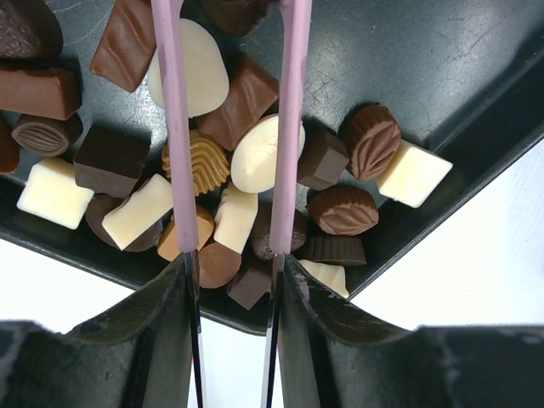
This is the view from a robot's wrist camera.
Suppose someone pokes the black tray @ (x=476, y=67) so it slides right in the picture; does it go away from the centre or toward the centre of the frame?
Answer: Away from the centre
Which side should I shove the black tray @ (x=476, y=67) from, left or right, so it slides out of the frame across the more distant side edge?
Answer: Right
